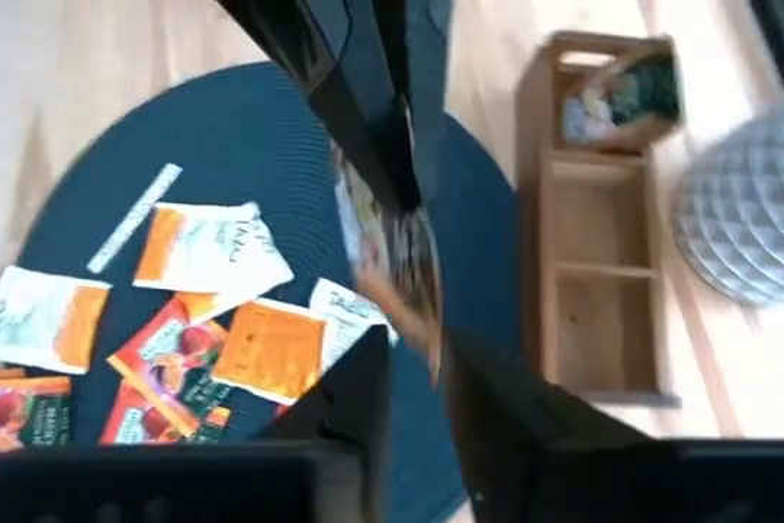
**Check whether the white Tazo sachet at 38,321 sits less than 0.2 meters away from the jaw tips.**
nope

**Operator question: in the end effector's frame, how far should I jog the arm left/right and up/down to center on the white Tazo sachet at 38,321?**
left 0.247 meters and down 0.098 meters

